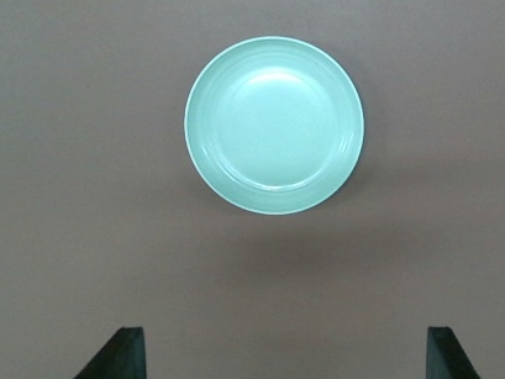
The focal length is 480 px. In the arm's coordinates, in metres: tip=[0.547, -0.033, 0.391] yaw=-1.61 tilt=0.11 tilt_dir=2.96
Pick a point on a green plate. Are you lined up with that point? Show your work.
Green plate: at (273, 114)
Spot straight below the gripper: (313, 143)
Error right in the image: about -0.045 m
Error up in the image: about 0.034 m
Image right, in the arm's axes = (cos(yaw), sin(yaw)) = (cos(-1.61), sin(-1.61)) = (-0.039, -0.999)
Image up, in the arm's axes = (-sin(yaw), cos(yaw)) = (0.999, -0.039)
Move = error right * image right + error up * image up = -0.045 * (-0.039, -0.999) + 0.034 * (0.999, -0.039) = (0.036, 0.044) m
Goal = tip + move = (0.547, -0.033) + (0.036, 0.044) = (0.583, 0.011) m
Distance to move = sqrt(0.036^2 + 0.044^2) = 0.057 m
Lined up (within 0.02 m)? 0.057 >= 0.02, so no
